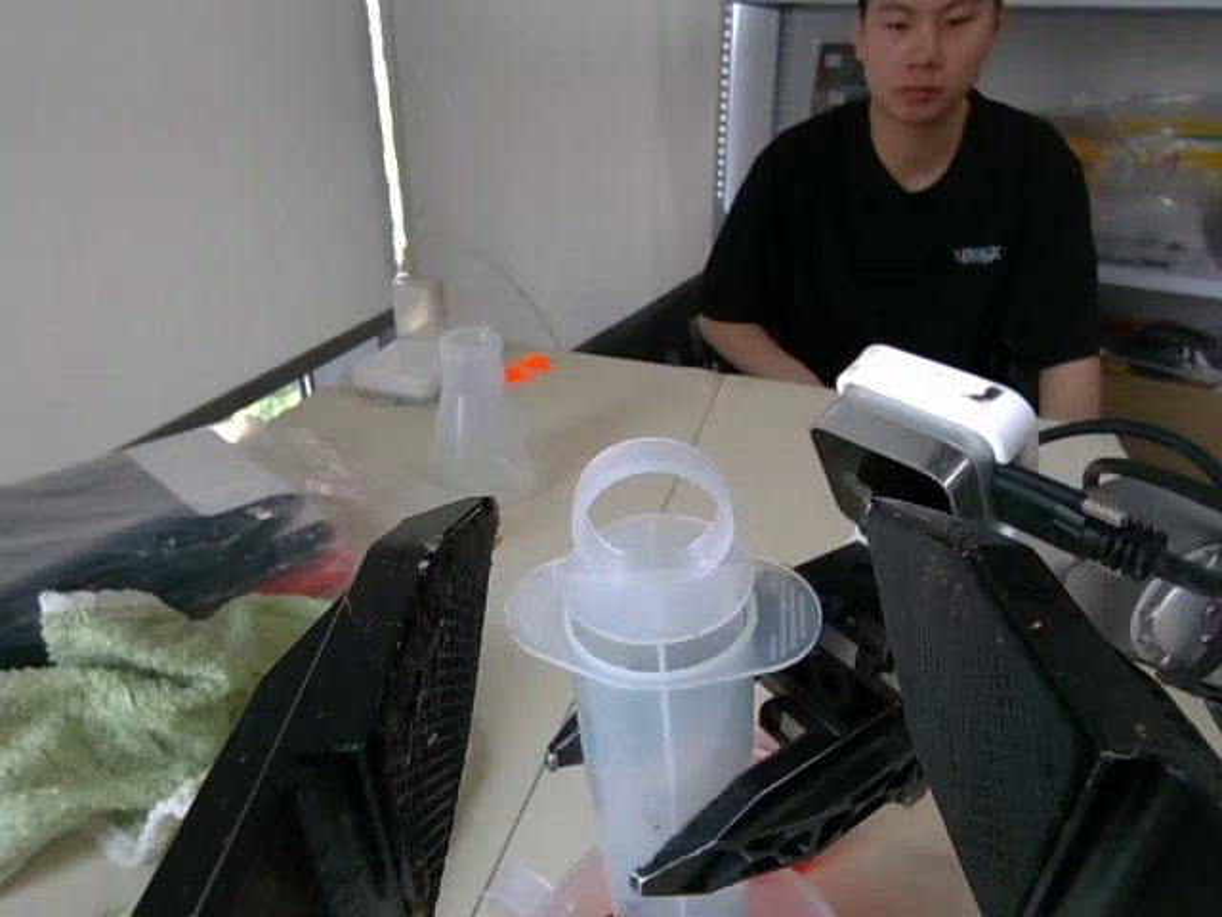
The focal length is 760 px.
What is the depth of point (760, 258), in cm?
107.9
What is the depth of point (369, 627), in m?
0.068
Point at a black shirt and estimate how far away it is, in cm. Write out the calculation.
Location: (969, 272)
Edge pixels: (716, 240), (1090, 236)
Size in pixels = sqrt((1090 - 716)**2 + (240 - 236)**2) = 374 px
Physical size ~ 48.5 cm
Depth = focal length * physical size / size in pixels = 760 * 48.5 / 374 = 98.6 cm
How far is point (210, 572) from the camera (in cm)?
41.5
